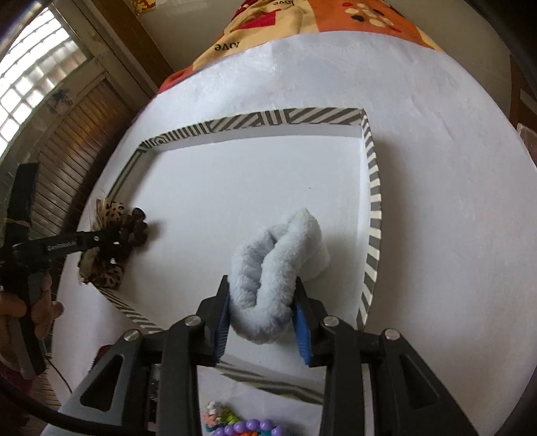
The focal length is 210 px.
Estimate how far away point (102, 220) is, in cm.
20.5
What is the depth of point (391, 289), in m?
0.12
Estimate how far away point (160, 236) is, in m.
0.21
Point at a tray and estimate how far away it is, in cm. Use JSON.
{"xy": [374, 198], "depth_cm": 11.9}
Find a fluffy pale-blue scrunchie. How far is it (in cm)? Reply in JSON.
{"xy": [278, 264], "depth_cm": 9.6}
